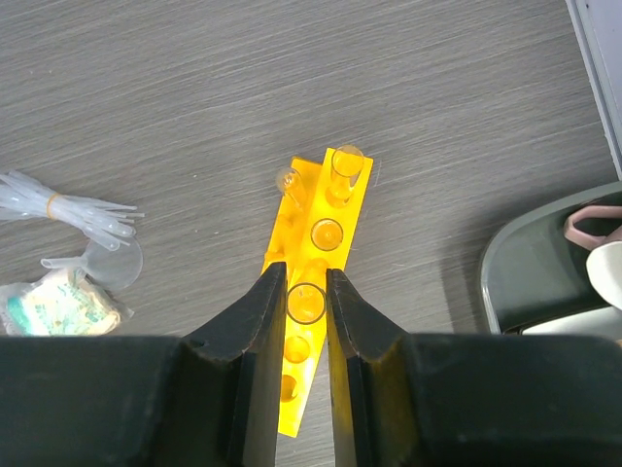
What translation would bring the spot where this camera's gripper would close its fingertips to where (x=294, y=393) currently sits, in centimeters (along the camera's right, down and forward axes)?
(-1.1, 10.8, 14.8)

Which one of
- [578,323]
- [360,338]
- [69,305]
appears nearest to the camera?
[360,338]

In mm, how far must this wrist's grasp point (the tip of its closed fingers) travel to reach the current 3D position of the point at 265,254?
248

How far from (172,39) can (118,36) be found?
0.198 ft

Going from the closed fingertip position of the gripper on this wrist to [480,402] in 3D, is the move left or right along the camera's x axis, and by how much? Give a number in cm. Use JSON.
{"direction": "right", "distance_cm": 1.7}

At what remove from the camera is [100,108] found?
40.7 cm

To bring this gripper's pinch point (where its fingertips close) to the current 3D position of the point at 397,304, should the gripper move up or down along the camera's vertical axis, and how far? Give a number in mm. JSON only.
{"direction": "down", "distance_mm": 54}

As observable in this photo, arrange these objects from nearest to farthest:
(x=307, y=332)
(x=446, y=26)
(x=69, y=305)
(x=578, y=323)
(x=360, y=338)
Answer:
(x=360, y=338) → (x=307, y=332) → (x=578, y=323) → (x=69, y=305) → (x=446, y=26)

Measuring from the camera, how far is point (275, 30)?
404 mm

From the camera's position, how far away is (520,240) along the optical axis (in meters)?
0.382

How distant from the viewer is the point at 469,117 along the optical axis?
0.393 metres

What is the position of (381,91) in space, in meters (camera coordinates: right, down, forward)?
(0.072, -0.148, 0.398)

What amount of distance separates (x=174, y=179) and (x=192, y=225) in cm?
5.3

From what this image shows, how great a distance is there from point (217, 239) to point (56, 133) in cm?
21.1

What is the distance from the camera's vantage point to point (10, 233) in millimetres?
405

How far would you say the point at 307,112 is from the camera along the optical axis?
0.399m

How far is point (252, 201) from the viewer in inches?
15.65

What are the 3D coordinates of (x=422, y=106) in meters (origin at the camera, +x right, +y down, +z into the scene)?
(0.115, -0.132, 0.395)

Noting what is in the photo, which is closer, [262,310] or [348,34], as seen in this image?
[262,310]

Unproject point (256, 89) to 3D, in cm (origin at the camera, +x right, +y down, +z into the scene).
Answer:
(-6.0, -15.2, 40.2)

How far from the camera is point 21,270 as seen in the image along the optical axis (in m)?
0.403

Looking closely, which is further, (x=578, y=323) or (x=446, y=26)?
(x=446, y=26)

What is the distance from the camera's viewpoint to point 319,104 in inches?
15.71

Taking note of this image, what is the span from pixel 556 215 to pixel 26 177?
0.544m

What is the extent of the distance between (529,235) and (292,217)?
9.43 inches

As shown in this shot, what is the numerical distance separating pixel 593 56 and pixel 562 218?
176 mm

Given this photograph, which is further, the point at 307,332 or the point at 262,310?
the point at 307,332
